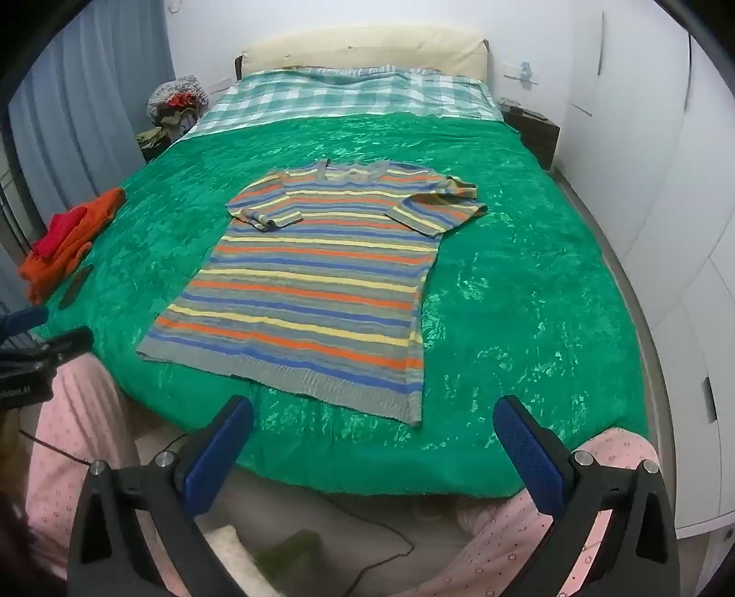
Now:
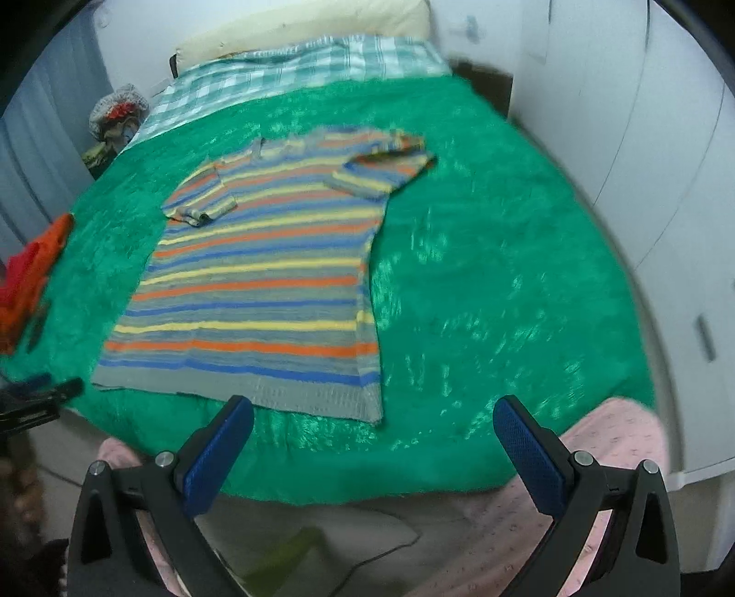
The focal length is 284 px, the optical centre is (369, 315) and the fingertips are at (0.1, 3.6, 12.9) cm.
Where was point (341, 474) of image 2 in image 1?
[374, 467]
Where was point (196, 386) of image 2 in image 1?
[251, 373]
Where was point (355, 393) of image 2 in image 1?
[400, 398]
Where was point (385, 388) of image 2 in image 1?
[424, 398]
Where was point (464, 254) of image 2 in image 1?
[500, 298]
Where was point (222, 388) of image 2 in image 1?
[277, 378]
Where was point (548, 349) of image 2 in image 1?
[560, 383]
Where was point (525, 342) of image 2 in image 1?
[542, 375]
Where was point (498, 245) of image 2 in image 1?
[530, 294]
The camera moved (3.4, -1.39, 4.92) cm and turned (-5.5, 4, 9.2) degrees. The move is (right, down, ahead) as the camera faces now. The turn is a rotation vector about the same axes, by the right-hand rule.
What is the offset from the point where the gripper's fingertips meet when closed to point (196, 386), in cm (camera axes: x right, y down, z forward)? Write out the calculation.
In image 1: (251, 373)
Lens distortion: too large to triangulate
Depth ~ 24.5 cm
Right of the camera ~ -17.8 cm
Down from the camera ~ 7.4 cm
From the fingertips = (right, down, depth) - fingertips = (-17.8, 7.4, 24.5) - (0.1, 3.6, 12.9) = (-17.9, 3.8, 11.6) cm
Between the fingers? no
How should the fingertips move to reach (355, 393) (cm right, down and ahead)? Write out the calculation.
In image 1: (400, 398)
Lens distortion: too large to triangulate
Depth ~ 23.6 cm
Right of the camera ~ -1.2 cm
Down from the camera ~ 6.7 cm
From the fingertips = (right, down, depth) - fingertips = (-1.2, 6.7, 23.6) - (0.1, 3.6, 12.9) = (-1.3, 3.1, 10.7) cm
Between the fingers? no
